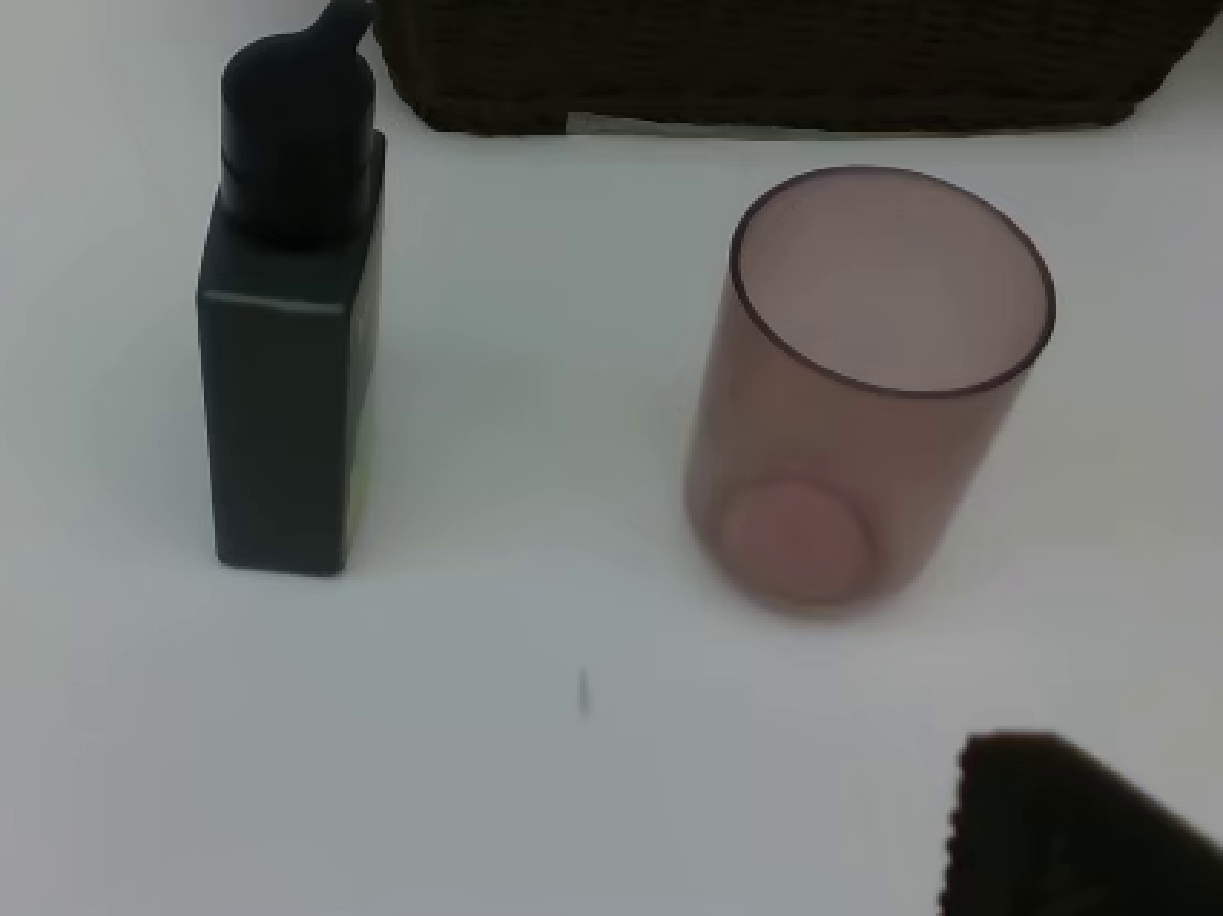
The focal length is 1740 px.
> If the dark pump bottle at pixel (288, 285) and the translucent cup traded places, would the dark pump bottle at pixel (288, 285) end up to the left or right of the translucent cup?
Right
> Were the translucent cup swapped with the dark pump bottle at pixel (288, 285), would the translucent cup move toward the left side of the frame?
Yes
